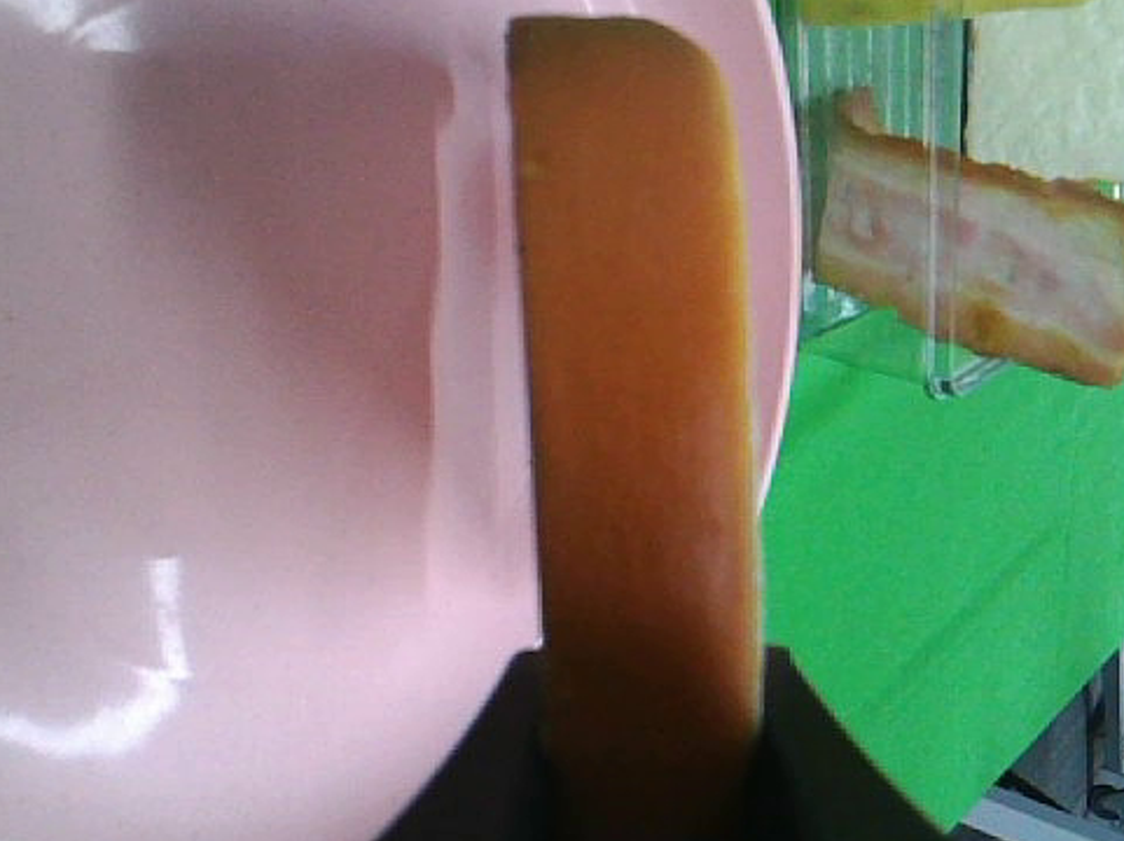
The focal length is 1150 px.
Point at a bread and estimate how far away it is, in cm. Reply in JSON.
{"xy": [627, 157], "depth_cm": 8.7}
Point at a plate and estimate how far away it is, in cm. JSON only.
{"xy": [216, 578], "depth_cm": 18.8}
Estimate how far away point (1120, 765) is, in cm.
327.6
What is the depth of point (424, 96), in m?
0.203
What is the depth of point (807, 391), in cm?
32.9
